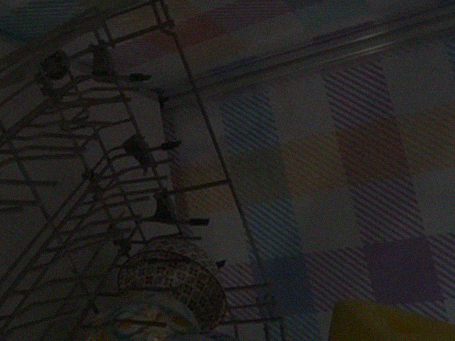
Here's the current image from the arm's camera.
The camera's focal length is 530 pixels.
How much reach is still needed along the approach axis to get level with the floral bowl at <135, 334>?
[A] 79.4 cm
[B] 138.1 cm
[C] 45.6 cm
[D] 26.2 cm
D
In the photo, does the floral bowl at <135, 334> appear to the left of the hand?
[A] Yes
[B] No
A
